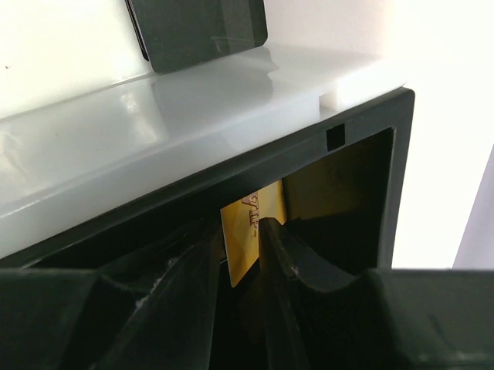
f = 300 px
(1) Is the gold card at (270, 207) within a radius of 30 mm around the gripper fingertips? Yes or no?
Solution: no
